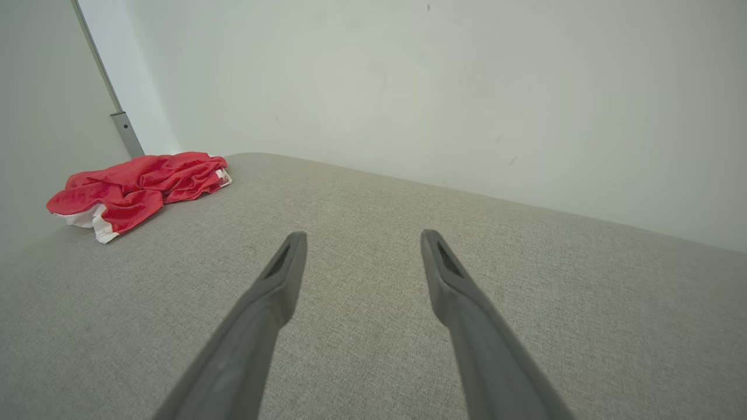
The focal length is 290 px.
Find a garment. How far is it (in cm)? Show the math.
Pixel: (110, 197)
Opposite edges: (66, 220), (206, 154)
Size in pixels = sqrt((206 - 66)^2 + (220 - 154)^2) = 155 px
True size ≈ 20.9 cm
Depth = focal length * true size / size in pixels = 290 * 20.9 / 155 = 39.1 cm
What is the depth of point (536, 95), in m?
0.467
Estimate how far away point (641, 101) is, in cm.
40.7
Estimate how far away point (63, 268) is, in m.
0.310
